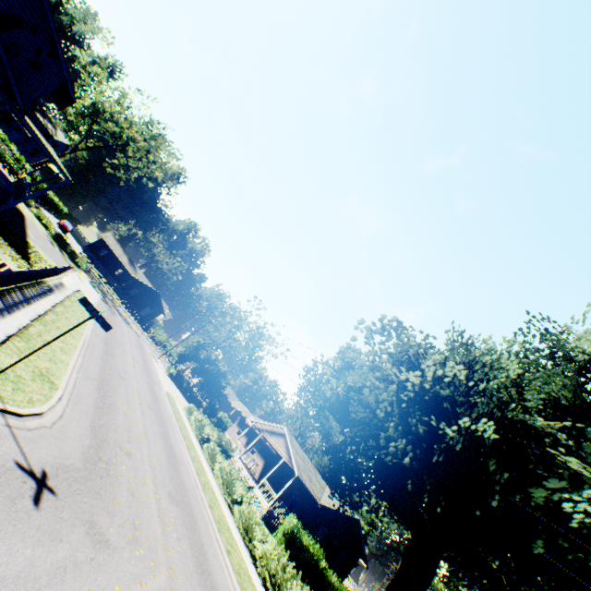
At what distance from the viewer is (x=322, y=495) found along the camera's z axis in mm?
30359

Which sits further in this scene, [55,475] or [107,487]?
[107,487]

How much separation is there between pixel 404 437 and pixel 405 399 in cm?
324

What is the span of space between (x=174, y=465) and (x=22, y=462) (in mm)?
9687

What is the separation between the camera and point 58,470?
638cm

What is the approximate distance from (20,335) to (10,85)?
37.2 ft

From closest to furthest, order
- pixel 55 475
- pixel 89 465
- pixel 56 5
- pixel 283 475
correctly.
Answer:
pixel 55 475 < pixel 89 465 < pixel 283 475 < pixel 56 5

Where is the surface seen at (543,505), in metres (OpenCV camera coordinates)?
(9.80, 8.30, 11.68)

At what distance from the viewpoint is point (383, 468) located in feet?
53.5

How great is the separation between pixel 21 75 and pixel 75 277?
1494 cm

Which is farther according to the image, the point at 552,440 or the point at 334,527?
the point at 334,527

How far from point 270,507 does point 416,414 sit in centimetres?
1905

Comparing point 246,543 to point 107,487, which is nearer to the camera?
point 107,487

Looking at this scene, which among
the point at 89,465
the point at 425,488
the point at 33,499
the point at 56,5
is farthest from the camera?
the point at 56,5

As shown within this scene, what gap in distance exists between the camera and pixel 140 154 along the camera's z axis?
48.8 m

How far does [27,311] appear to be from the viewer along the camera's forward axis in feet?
35.4

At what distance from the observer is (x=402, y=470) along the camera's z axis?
50.4ft

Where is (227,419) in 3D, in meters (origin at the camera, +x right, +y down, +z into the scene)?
(-10.39, 19.02, 45.25)

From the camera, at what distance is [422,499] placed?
480 inches

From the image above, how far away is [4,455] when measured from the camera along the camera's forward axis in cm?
533

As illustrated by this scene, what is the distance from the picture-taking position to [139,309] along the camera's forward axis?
66750 millimetres

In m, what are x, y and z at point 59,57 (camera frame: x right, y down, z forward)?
(-15.87, -15.99, 19.88)

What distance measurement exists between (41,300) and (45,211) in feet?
148
